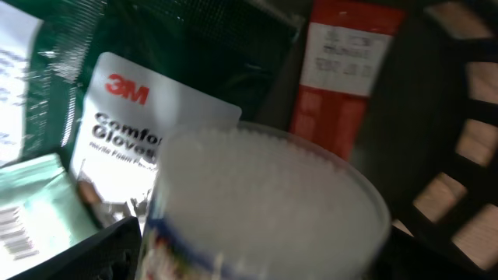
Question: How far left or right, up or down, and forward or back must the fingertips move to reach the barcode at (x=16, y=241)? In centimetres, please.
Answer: To get to the barcode at (x=16, y=241): 10.2 cm to the left, 1.6 cm down and 0.8 cm forward.

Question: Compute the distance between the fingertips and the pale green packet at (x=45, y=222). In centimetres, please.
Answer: Roughly 9.0 cm.

